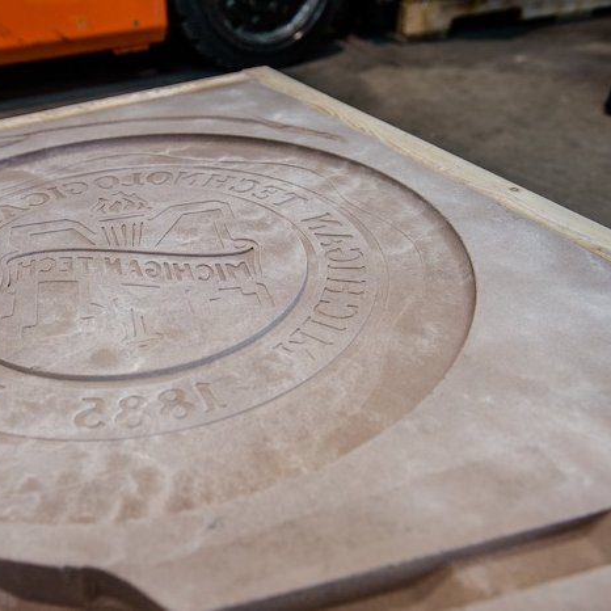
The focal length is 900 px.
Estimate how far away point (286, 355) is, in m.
1.072
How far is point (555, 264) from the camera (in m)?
1.160
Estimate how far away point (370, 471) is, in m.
0.911
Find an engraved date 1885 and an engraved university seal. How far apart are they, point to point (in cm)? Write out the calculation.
Engraved date 1885: pixel (147, 408), depth ~ 101.6 cm
Engraved university seal: pixel (121, 329), depth ~ 112.8 cm
Offset in the image plane ~ 9.5 cm
Depth offset = 112.8 - 101.6 = 11.2 cm
Distance = sqrt(offset in the image plane**2 + depth offset**2) = sqrt(9.5**2 + 11.2**2) = 14.7 cm
